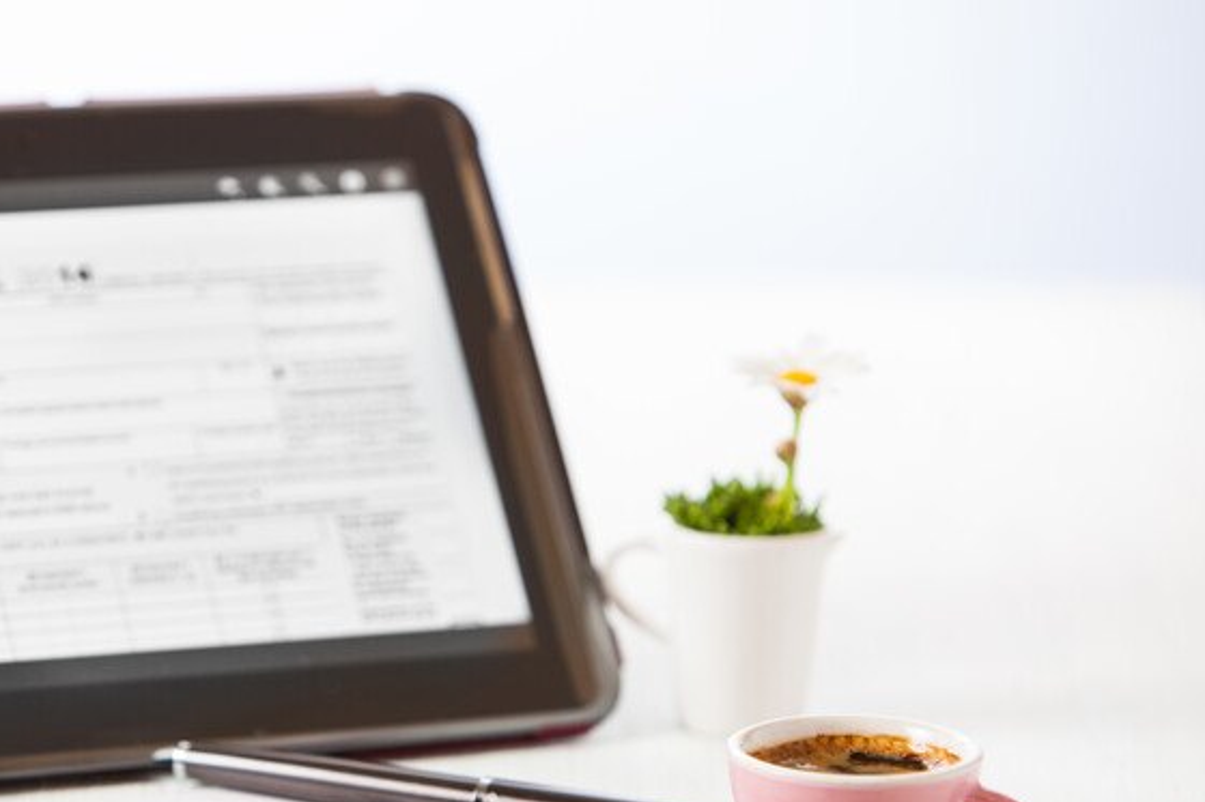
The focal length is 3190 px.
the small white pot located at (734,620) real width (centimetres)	4.4
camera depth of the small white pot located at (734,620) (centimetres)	81.9
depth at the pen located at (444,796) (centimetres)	74.2
